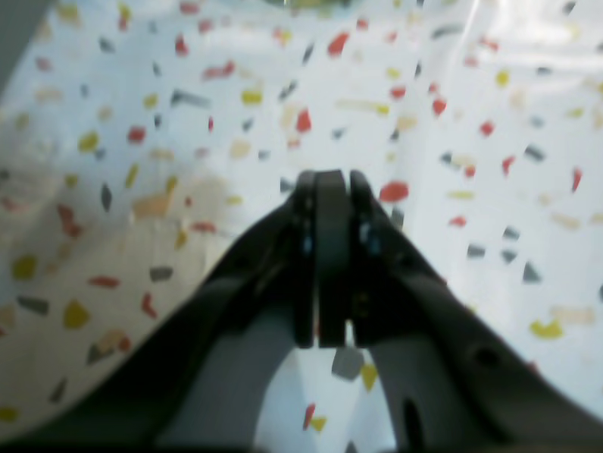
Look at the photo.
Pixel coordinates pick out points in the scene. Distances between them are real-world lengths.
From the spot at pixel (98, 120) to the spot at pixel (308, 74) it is 12 centimetres.
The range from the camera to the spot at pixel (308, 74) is 23 centimetres.
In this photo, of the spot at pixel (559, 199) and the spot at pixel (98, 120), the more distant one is the spot at pixel (98, 120).
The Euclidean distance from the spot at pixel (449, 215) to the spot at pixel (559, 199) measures 5 centimetres.
